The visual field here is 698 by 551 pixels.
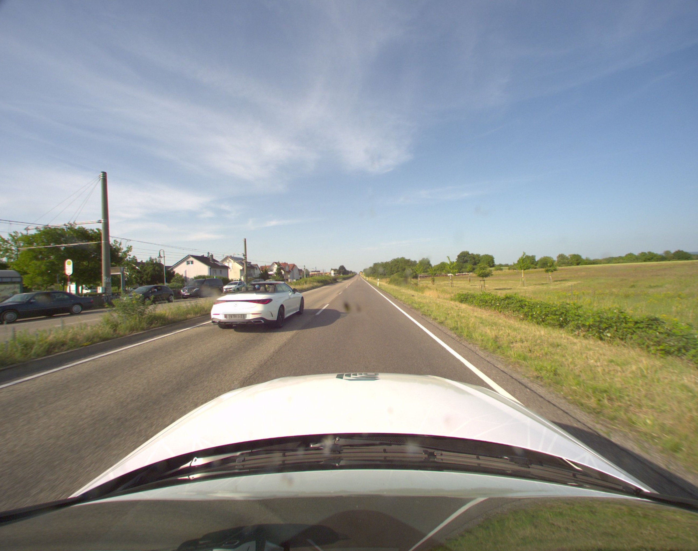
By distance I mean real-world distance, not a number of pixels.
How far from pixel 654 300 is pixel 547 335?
15183 millimetres

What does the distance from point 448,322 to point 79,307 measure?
65.2 ft

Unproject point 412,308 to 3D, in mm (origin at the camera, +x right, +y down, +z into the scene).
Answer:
(2751, 1623, 12229)

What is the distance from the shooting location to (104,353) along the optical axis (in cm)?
553

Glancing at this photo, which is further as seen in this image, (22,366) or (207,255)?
(207,255)

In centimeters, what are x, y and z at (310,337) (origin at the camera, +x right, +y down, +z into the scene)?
(-108, 158, 654)

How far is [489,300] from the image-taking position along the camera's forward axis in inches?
555

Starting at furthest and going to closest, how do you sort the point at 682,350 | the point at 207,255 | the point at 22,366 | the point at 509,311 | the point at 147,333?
1. the point at 207,255
2. the point at 509,311
3. the point at 147,333
4. the point at 682,350
5. the point at 22,366

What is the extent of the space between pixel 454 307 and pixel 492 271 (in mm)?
24421

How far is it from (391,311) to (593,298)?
48.0 ft

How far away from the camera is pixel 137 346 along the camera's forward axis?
19.6 feet

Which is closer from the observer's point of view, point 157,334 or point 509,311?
point 157,334

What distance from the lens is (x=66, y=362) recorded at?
4884 mm

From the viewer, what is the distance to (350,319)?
30.4 ft

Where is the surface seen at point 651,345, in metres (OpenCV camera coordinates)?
(6.71, 1.60, 5.89)

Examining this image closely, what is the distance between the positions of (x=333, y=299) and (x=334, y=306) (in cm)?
428

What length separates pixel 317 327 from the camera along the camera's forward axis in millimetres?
7922

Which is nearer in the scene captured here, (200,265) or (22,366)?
(22,366)

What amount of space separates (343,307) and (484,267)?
26413 mm

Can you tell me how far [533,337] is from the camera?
19.8 feet

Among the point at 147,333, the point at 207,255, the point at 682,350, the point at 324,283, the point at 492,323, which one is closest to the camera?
the point at 682,350

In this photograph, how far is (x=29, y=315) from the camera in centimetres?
1281

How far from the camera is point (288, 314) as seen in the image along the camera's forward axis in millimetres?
8888
